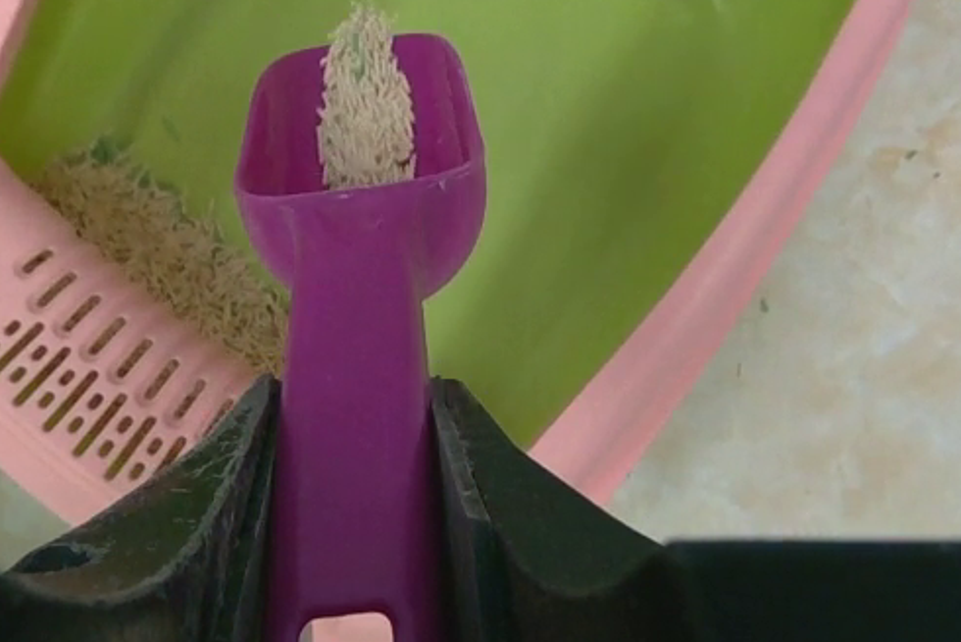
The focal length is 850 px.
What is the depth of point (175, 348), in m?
0.295
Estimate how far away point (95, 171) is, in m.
0.380
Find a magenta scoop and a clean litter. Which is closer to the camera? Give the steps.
Magenta scoop: at (359, 291), depth ~ 14.2 cm
Clean litter: at (367, 122), depth ~ 20.0 cm
Comparison: 14.2 < 20.0
Answer: magenta scoop
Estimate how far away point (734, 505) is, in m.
0.368
